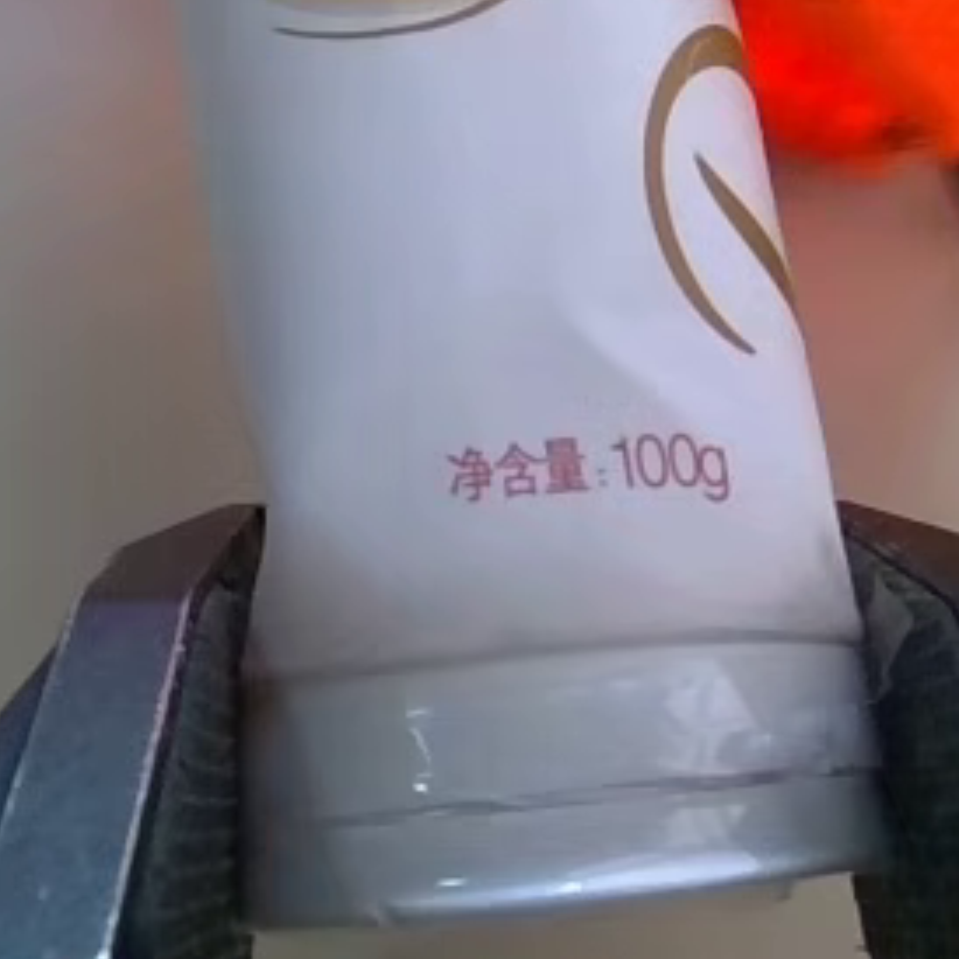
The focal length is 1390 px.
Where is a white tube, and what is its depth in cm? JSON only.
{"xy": [554, 670], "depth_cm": 7.5}
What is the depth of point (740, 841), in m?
0.07
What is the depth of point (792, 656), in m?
0.08
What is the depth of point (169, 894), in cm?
6.4
